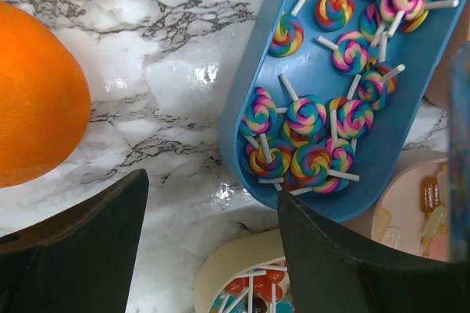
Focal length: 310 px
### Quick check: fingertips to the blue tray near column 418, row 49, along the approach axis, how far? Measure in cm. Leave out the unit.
8.9

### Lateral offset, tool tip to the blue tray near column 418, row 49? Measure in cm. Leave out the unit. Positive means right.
12.6

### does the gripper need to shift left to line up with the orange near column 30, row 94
Yes

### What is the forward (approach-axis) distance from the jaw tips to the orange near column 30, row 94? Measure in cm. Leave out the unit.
0.6

